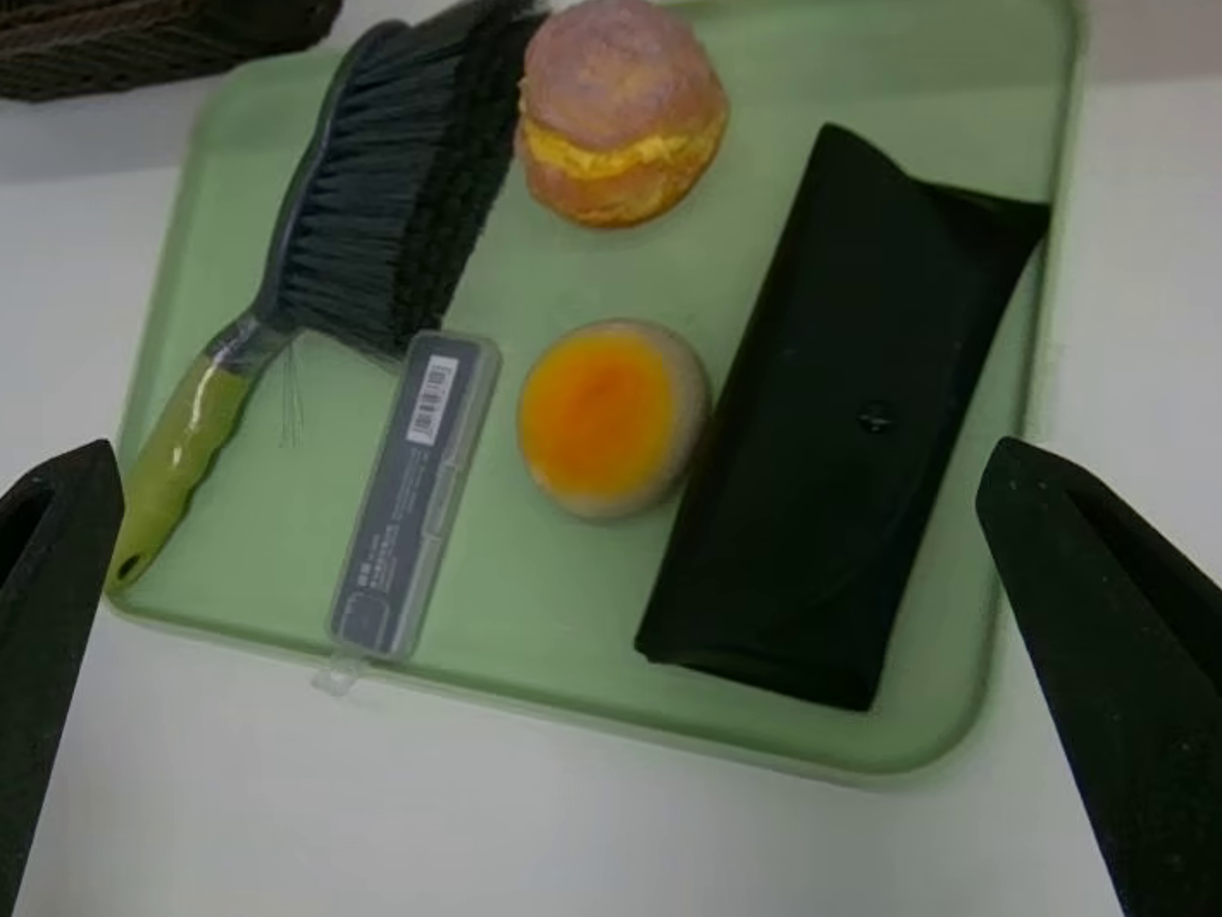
will need to grip the black pouch seen at (x=904, y=252), how wide is it
[A] 6.7 centimetres
[B] 10.2 centimetres
[C] 15.5 centimetres
A

Figure out the length of the black pouch seen at (x=904, y=252).
[A] 31.8 centimetres
[B] 16.0 centimetres
B

In this image, which is closer: the green-handled brush seen at (x=407, y=157) or the black pouch seen at (x=904, y=252)?
[A] the green-handled brush
[B] the black pouch
B

